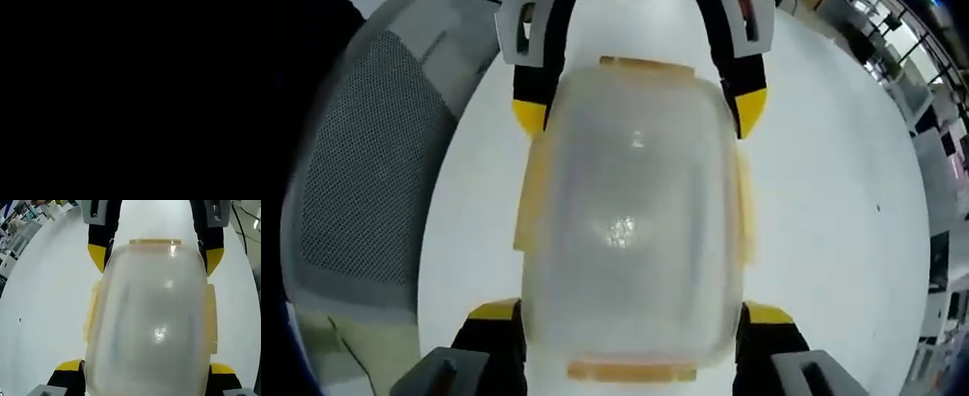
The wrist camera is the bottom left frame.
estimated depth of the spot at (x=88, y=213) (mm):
76
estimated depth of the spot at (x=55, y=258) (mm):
314
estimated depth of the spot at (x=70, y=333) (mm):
193
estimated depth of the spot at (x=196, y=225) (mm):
79
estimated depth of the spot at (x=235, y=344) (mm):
118
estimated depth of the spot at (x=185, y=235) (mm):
222
